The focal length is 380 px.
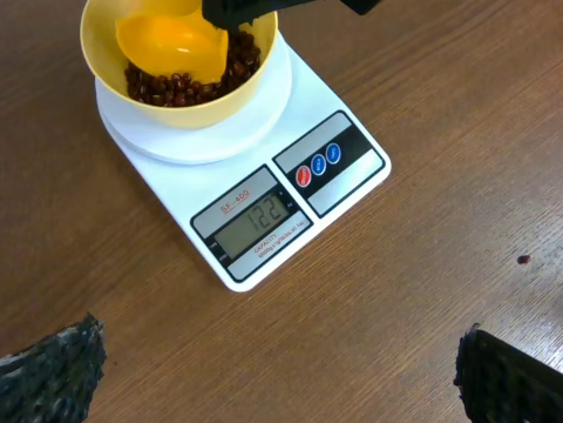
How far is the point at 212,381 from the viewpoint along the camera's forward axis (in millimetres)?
254

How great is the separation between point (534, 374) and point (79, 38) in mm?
385

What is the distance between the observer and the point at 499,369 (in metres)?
0.081

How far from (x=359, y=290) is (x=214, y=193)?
12.5 cm

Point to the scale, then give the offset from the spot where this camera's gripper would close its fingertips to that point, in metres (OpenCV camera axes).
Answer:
[264, 223], offset (-0.012, -0.025, 0.172)

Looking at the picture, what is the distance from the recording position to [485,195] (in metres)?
0.299

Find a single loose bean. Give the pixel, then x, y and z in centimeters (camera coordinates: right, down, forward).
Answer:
(521, 259), at (18.3, 3.6, 28.5)

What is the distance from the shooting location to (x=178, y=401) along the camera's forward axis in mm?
250

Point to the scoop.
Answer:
(171,41)

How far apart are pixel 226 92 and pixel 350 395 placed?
221mm

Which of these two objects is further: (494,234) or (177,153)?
(494,234)

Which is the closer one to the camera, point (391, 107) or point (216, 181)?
point (216, 181)

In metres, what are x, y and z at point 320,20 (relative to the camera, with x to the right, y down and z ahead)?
(0.035, -0.171, 0.341)

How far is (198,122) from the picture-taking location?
0.798ft

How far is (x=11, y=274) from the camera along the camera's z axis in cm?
26.9

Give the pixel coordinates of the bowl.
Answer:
[187,99]

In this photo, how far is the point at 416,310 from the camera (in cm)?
27.2

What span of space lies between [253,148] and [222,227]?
62 mm

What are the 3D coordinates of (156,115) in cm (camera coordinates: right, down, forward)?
(-7.4, -5.7, 22.6)

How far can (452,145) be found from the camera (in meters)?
0.310

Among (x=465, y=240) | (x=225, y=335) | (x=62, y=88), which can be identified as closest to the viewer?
(x=225, y=335)
